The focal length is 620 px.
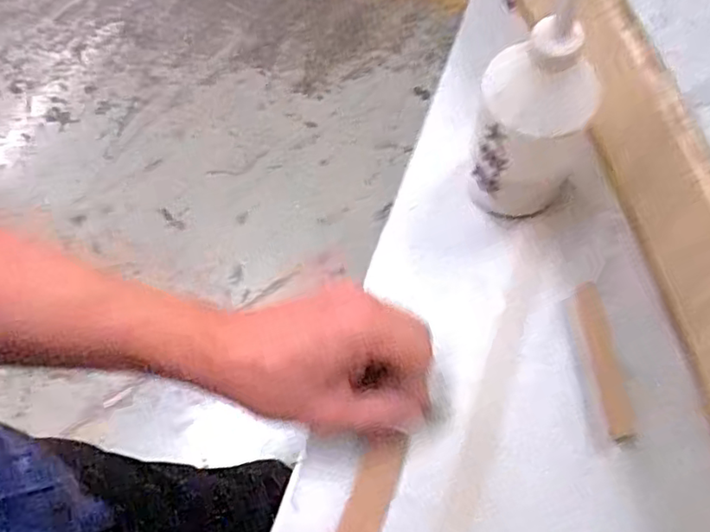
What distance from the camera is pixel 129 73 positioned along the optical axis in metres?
1.713

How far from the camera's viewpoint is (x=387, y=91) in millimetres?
1577

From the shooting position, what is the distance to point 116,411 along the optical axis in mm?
1293

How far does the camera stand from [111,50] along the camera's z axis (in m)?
1.743

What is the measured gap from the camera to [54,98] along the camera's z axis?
5.323 ft

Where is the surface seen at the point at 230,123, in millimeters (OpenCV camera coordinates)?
(-316, -361, 1582)

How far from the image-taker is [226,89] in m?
1.595

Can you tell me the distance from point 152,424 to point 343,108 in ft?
2.853

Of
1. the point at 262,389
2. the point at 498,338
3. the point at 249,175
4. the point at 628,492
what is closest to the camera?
the point at 262,389

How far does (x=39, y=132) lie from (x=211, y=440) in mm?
932

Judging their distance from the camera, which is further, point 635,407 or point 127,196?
point 127,196

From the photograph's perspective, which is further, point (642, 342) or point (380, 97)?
point (380, 97)

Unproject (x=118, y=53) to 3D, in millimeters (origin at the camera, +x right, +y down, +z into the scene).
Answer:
(-657, -591, 1731)

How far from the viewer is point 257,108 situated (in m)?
1.593

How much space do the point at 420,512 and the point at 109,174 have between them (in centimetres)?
139.1

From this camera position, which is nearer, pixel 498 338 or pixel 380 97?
pixel 498 338

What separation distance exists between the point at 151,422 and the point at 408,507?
1009 millimetres

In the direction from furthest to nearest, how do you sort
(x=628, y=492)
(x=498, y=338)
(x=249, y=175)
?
(x=249, y=175) > (x=498, y=338) > (x=628, y=492)

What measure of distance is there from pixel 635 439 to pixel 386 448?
15.7 centimetres

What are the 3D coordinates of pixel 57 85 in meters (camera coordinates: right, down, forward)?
(-0.783, -0.477, 1.644)

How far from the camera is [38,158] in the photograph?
161.8 cm

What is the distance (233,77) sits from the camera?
63.58 inches

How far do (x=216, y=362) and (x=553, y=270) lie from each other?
24.6 centimetres
